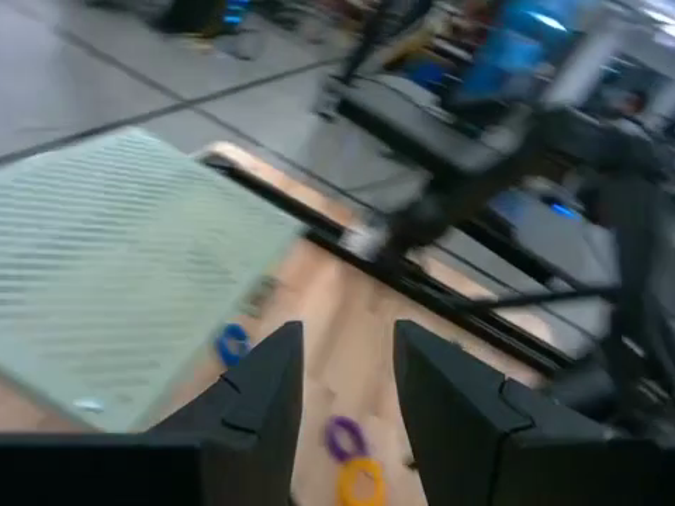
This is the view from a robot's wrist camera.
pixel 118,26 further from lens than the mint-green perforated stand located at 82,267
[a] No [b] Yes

b

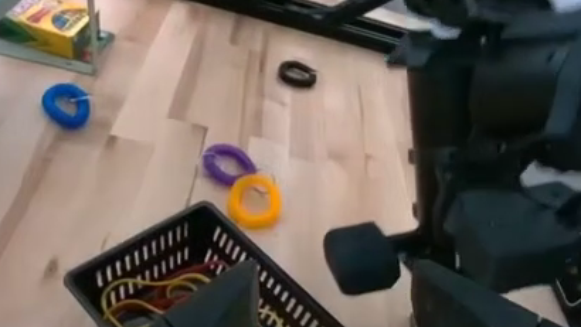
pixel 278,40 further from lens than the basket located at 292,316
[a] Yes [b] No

a

